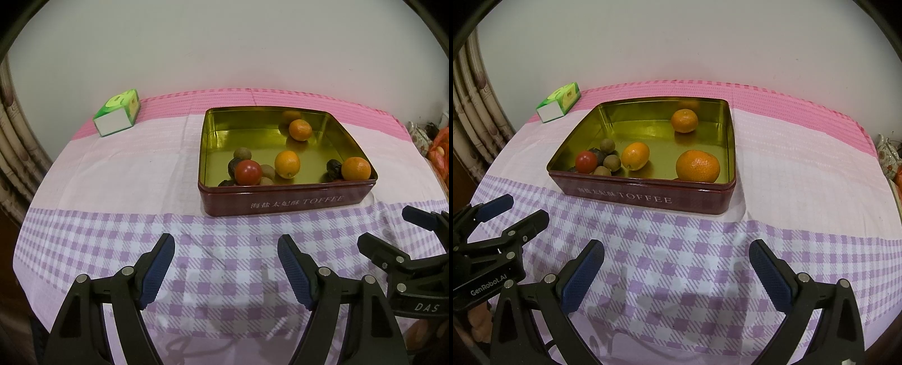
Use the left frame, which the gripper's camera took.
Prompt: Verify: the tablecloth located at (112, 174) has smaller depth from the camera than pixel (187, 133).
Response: yes

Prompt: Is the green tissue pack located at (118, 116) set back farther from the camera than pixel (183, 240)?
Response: yes

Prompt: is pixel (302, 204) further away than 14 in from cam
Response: no

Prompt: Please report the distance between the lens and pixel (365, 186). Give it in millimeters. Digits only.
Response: 165

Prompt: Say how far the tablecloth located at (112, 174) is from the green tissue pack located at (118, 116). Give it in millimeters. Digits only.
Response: 167

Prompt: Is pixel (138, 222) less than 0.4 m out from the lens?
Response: yes

